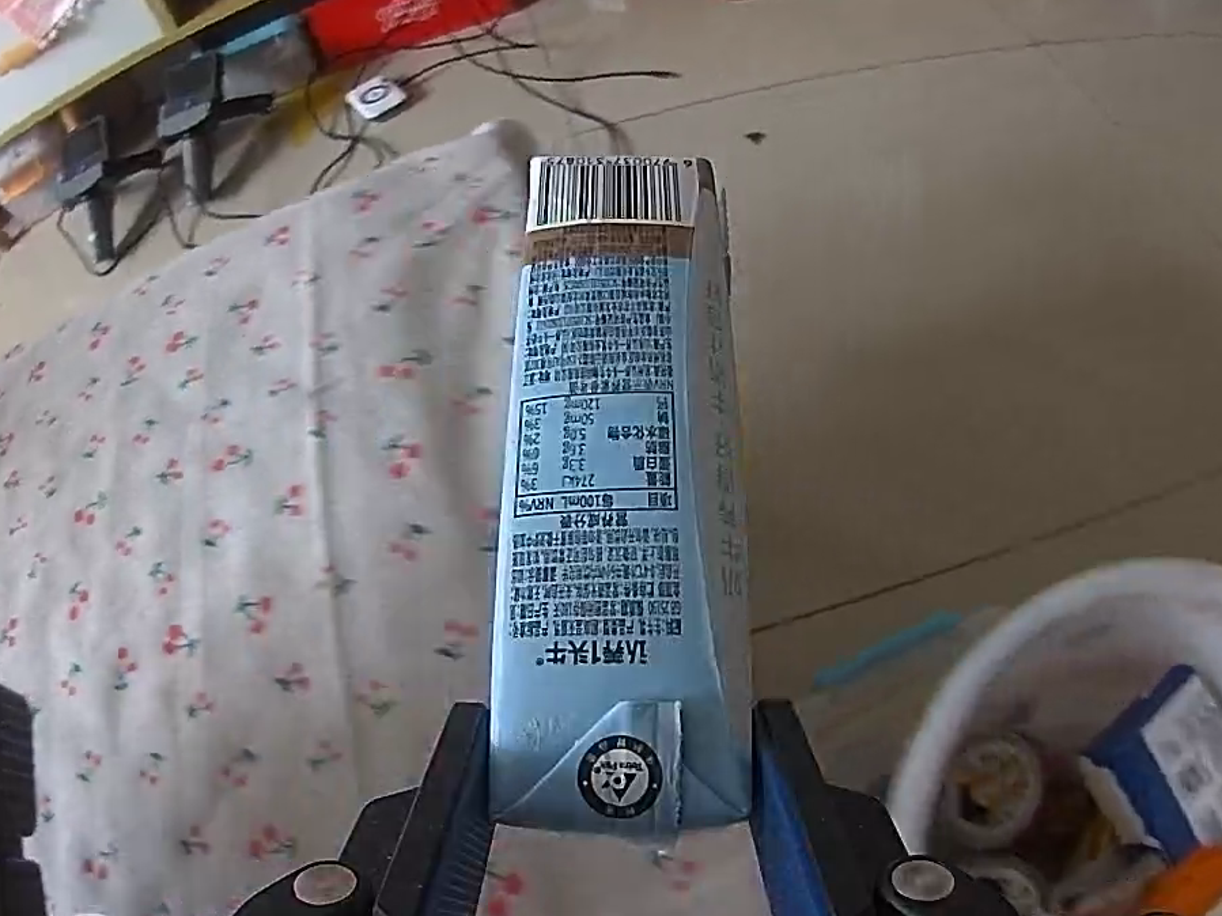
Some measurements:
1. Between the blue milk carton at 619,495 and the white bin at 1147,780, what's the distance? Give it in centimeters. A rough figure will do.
about 25 centimeters
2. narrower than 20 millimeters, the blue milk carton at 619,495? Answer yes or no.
no
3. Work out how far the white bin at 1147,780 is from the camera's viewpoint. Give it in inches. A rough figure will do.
about 10 inches
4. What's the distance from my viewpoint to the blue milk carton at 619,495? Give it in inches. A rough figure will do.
about 4 inches
